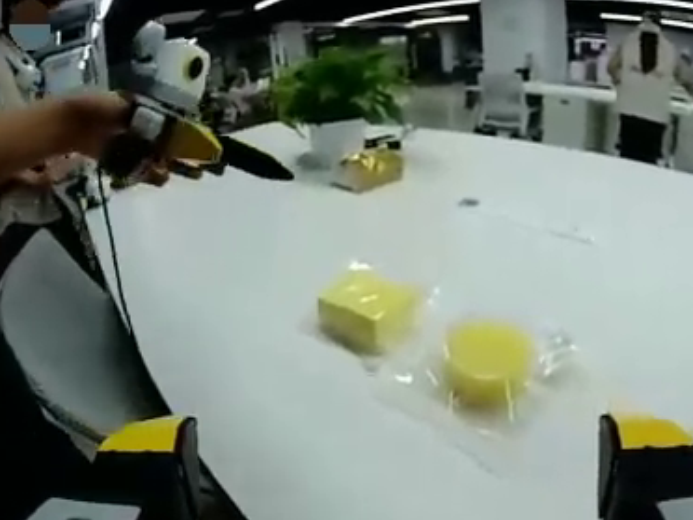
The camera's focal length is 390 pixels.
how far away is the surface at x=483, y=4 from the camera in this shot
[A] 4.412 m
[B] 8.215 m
[A]
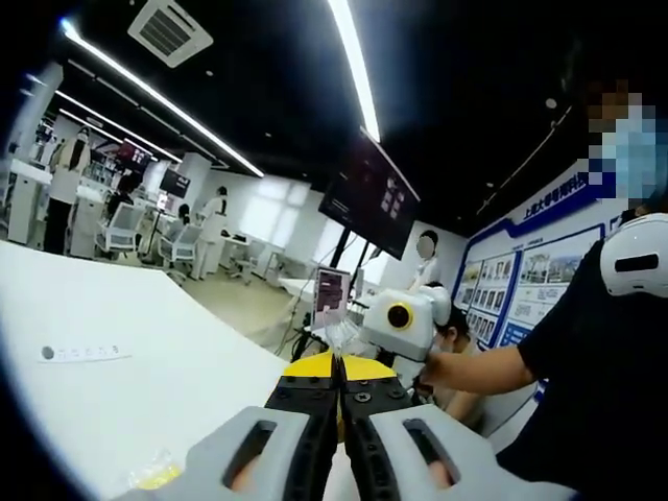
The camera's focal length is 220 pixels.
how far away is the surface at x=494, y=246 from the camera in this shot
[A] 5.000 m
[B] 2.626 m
[B]
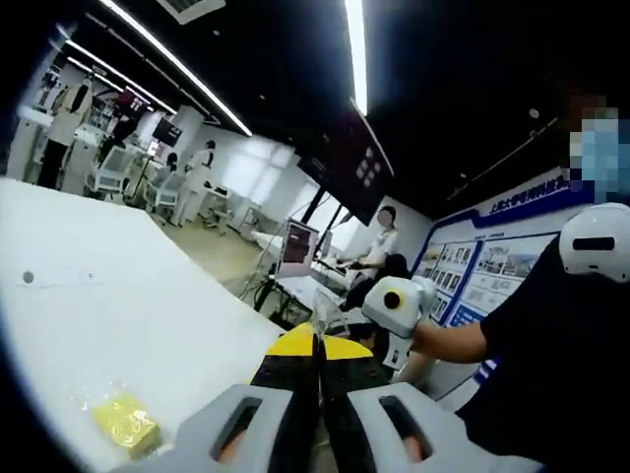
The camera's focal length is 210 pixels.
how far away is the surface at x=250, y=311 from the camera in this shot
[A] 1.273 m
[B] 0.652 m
[B]
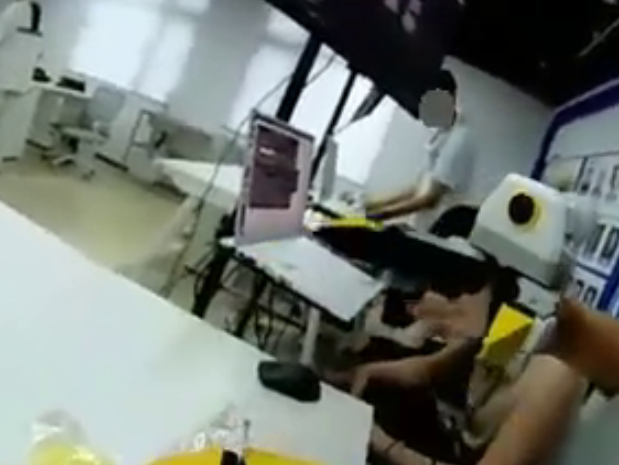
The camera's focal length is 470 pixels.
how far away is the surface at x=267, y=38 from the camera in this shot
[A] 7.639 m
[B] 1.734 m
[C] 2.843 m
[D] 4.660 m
[D]
